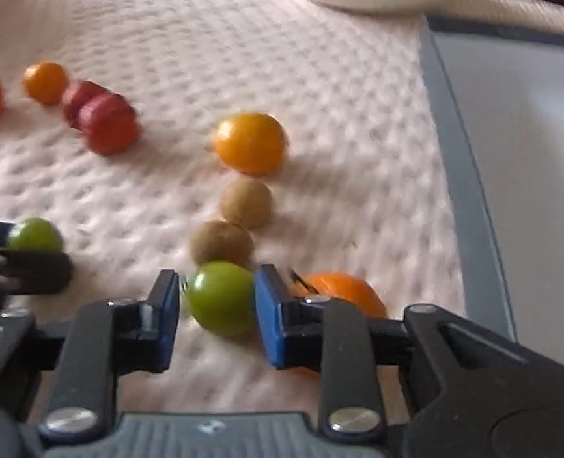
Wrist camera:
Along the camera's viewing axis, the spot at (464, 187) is 21 centimeters out.
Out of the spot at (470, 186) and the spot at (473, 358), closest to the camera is the spot at (473, 358).
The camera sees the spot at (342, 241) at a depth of 22 centimeters.
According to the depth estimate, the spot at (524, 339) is 18 centimeters from the camera.
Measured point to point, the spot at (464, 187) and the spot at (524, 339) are 7 centimeters apart.
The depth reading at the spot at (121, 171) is 25 centimeters.
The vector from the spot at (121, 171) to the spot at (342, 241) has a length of 13 centimeters.
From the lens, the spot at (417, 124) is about 29 centimeters away.
